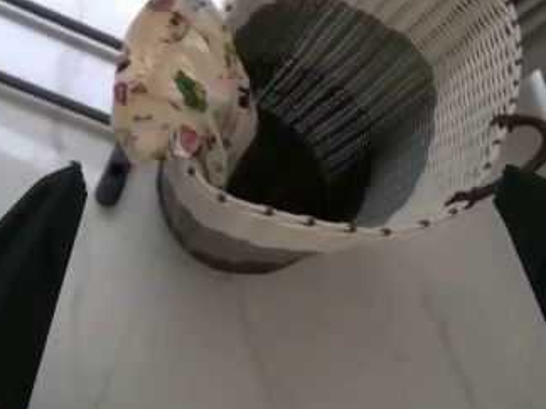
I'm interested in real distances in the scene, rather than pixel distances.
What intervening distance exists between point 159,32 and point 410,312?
2.717ft

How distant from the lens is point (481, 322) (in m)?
1.18

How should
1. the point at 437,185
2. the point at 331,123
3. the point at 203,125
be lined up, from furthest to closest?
the point at 331,123
the point at 437,185
the point at 203,125

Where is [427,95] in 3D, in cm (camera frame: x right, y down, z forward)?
(24.4, -17.5, 87.8)

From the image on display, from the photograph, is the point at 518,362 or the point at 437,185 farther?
the point at 518,362

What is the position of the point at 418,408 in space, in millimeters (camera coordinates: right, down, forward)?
(277, 389, 1061)

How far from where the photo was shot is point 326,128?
102.5 centimetres

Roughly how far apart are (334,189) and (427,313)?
1.099 ft

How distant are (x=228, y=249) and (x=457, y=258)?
658 mm

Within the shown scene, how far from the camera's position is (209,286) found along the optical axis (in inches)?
37.21

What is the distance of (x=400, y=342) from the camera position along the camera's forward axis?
3.548ft

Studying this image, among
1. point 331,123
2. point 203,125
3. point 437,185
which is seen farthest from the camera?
point 331,123

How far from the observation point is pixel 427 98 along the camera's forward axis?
876 mm

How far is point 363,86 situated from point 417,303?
0.46 m

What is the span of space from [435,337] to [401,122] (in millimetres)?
465

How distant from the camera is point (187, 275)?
93.4 centimetres

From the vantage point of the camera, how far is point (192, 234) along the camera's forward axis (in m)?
0.77

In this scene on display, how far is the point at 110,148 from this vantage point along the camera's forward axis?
0.93 meters

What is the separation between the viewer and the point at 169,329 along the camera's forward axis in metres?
0.90

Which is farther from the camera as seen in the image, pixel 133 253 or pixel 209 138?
pixel 133 253

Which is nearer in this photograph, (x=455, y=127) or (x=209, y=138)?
(x=209, y=138)

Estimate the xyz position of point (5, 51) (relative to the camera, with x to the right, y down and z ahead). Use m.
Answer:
(-0.453, -0.260, 0.895)

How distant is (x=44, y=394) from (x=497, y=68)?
79.5 cm
